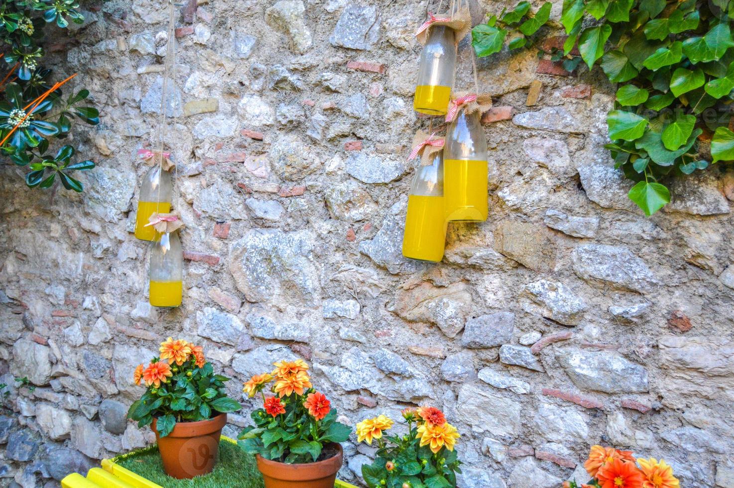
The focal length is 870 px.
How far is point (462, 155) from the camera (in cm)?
143.7
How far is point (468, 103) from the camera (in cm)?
144.1
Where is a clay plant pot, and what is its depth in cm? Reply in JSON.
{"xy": [190, 447], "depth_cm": 158.0}
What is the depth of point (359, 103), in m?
1.631
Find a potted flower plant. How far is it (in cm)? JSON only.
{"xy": [183, 408], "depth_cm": 158.0}
